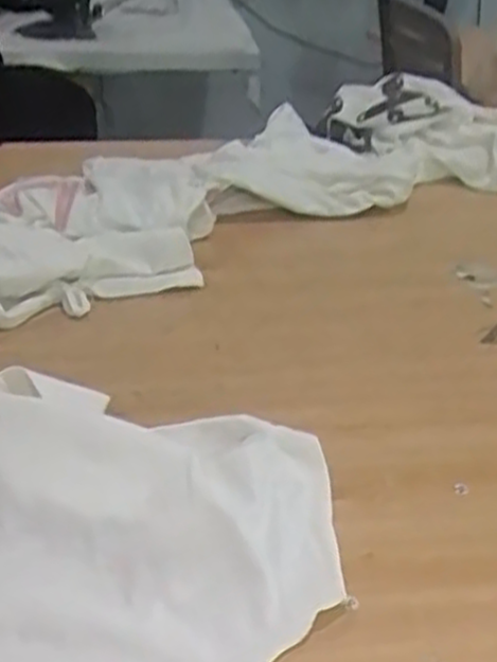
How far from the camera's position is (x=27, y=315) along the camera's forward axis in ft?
2.666

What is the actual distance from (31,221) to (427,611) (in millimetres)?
600

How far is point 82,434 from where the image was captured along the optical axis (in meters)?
0.603

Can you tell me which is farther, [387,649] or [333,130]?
[333,130]

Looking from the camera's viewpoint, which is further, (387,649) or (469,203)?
(469,203)

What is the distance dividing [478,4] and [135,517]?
2.386m

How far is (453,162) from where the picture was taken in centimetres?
111.7

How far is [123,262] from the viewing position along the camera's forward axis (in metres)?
0.864

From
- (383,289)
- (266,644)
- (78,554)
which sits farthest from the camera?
(383,289)

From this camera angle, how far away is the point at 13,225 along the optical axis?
2.928 ft

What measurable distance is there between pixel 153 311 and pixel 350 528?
0.348 m

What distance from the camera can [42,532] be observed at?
0.547 m

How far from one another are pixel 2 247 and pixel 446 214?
0.533m

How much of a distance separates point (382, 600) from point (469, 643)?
0.058 meters

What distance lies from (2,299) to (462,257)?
494 mm

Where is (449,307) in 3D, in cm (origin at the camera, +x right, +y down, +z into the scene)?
(20.1, -2.3, 83.4)

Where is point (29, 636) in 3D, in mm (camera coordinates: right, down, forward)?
(-133, 185, 486)

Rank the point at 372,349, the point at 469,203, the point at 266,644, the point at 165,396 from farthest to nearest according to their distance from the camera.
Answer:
1. the point at 469,203
2. the point at 372,349
3. the point at 165,396
4. the point at 266,644

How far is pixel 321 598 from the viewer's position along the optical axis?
0.501m

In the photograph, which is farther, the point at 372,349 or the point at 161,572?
the point at 372,349

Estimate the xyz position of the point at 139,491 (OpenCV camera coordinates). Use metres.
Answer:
(-0.074, 0.109, 0.549)

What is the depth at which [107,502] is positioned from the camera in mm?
548

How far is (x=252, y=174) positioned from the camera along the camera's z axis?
40.42 inches
